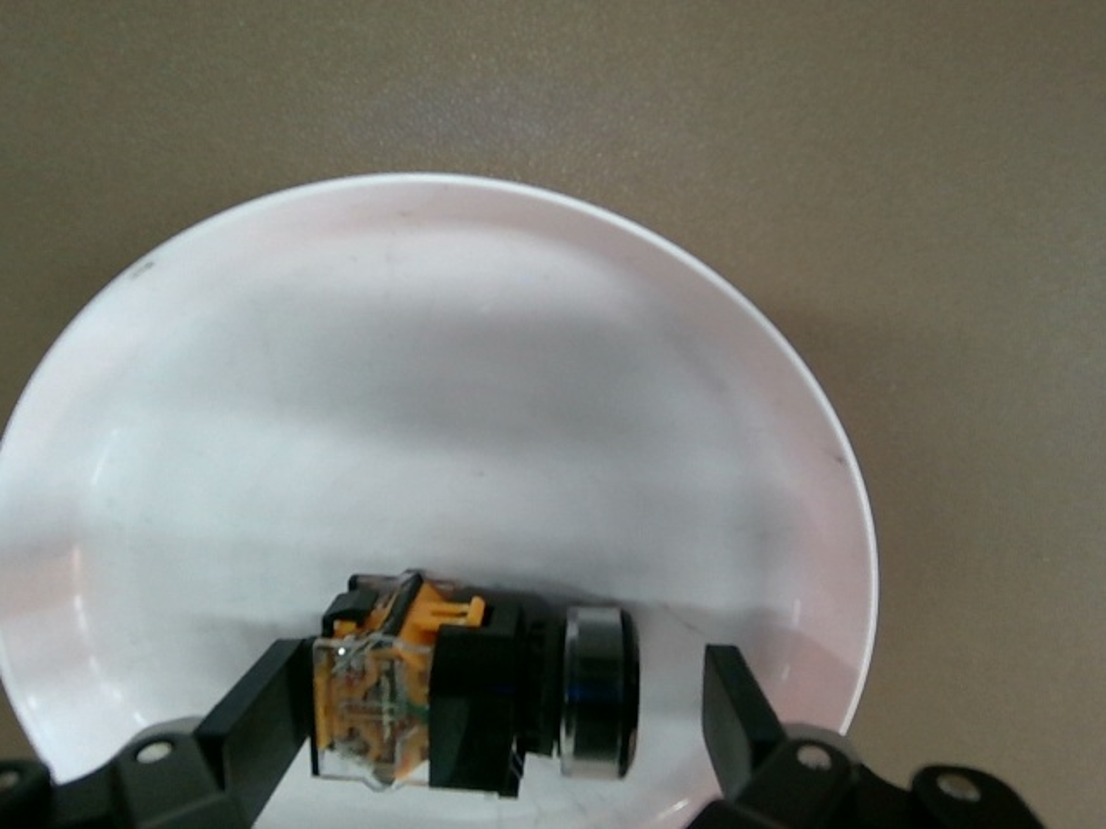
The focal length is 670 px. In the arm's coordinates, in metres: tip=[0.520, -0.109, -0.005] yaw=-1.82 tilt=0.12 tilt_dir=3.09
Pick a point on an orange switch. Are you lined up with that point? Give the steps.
Orange switch: at (453, 688)
Spot straight below the gripper: (513, 660)
Offset right in the picture ≈ -0.011 m
Offset up in the picture ≈ 0.014 m (as if seen from straight overhead; perspective puts the point's pixel below the landing spot)
Picture right, in the arm's axes = (cos(yaw), sin(yaw)) = (cos(-1.82), sin(-1.82)) = (-0.247, -0.969)
Picture up, in the arm's axes = (-sin(yaw), cos(yaw)) = (0.969, -0.247)
Move = offset right · picture right + offset up · picture up = -0.011 · (-0.247, -0.969) + 0.014 · (0.969, -0.247) = (0.016, 0.007) m
Goal = tip + move = (0.520, -0.109) + (0.016, 0.007) = (0.536, -0.102) m
Distance to move = √(0.016² + 0.007²) = 0.017 m
Lined up (within 0.02 m)? 0.017 < 0.02, so yes
